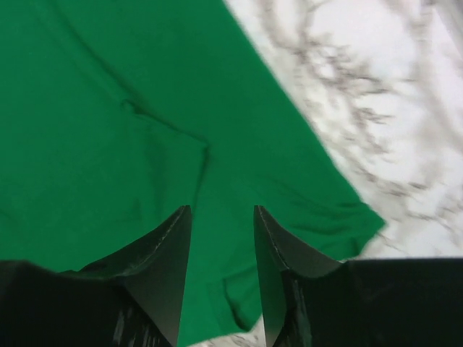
Operator: gripper has to go left to reach the green cloth seen at column 143, row 110?
Robot: yes
Operator: In gripper-forward terms, how far away is the green cloth seen at column 143, row 110 from the tips?
Robot: 124 mm
